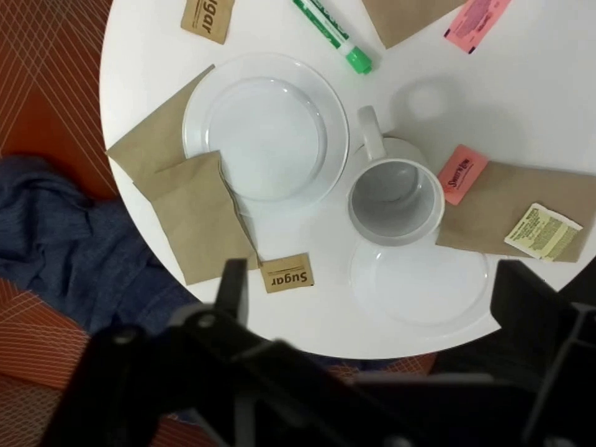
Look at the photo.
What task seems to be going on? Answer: Setting or clearing a table
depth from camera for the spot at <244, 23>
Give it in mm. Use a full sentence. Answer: Seen from the camera, the spot at <244, 23> lies at a depth of 463 millimeters.
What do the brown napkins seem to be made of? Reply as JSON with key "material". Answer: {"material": "paper"}
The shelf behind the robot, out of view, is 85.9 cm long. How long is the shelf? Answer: 85.9 cm
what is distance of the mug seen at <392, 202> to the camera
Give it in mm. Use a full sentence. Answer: The distance from the camera to the mug seen at <392, 202> is 510 millimeters.
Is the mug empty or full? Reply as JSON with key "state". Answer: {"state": "empty"}
